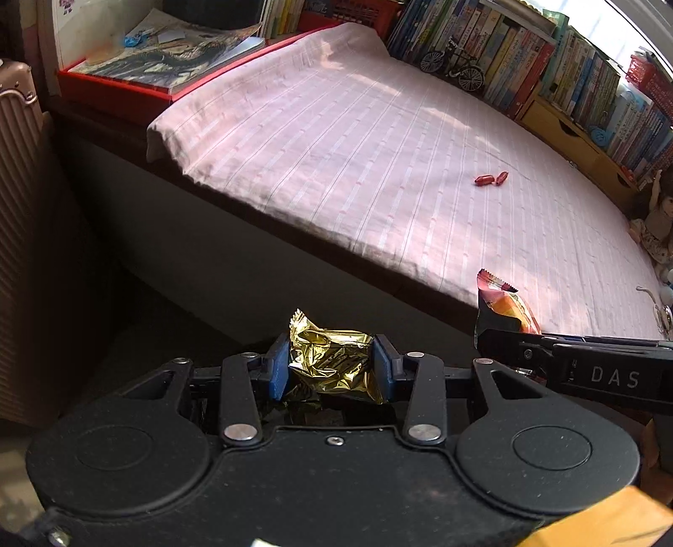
Operator: What distance separates the spot at (223, 403) from the camera?
A) 101 mm B) 70 mm C) 146 mm D) 211 mm
Robot: B
Operator: If you stretched a string from the spot at (176, 94) straight to the spot at (223, 403), how long would it be?
A) 561 mm B) 1594 mm C) 945 mm D) 332 mm
Robot: D
Operator: Distance from camera: which is greater, the spot at (496, 272) or the spot at (123, 326)?
A) the spot at (496, 272) B) the spot at (123, 326)
Robot: B
Operator: What is the direct line distance between the spot at (123, 326) and the spot at (496, 272)?
A) 944 mm B) 1688 mm C) 528 mm
Robot: A
Operator: How much distance separates the camera from the spot at (176, 94)?
A) 168 mm B) 273 mm C) 104 mm
Robot: B
Operator: Work out how far the spot at (226, 426) is from the camera's viewpoint.
A) 61 mm B) 27 mm C) 41 mm
Robot: A
Operator: Need depth of the spot at (456, 236) from the camera.
A) 325 mm B) 692 mm
Robot: A
Operator: In this picture, how far from the camera is the spot at (247, 343)?
A) 781 mm B) 1108 mm
Robot: A
